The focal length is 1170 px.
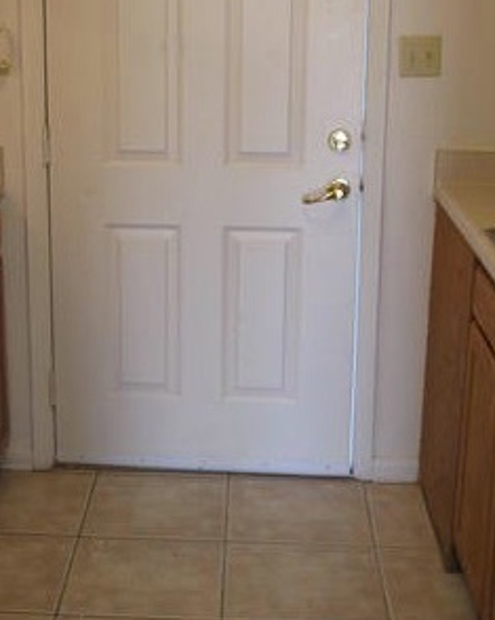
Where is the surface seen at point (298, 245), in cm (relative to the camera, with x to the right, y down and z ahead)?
(14, -19, 338)

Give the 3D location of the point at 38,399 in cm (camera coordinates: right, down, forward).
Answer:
(-63, 27, 351)

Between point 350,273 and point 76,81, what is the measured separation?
3.13 ft

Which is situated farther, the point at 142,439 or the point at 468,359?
the point at 142,439

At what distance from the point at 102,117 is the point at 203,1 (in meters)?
0.43

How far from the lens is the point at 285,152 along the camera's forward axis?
130 inches

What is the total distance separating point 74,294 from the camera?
3431mm

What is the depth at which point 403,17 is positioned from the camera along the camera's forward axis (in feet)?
10.4

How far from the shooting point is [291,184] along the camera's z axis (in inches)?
131

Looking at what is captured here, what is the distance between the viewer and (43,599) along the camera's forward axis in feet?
9.45

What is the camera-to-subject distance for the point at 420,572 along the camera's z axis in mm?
3076

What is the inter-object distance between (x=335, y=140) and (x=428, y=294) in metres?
0.52

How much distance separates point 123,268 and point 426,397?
0.94 meters

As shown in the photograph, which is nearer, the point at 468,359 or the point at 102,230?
the point at 468,359

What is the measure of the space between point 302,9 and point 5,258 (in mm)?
1111

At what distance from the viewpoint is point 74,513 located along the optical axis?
3309 mm

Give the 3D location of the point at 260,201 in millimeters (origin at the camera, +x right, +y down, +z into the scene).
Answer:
(35, -311, 3341)

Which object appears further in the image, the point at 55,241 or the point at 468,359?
the point at 55,241

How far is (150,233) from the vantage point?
3.38m

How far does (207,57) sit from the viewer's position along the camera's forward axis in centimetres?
322

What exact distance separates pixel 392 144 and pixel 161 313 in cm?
83
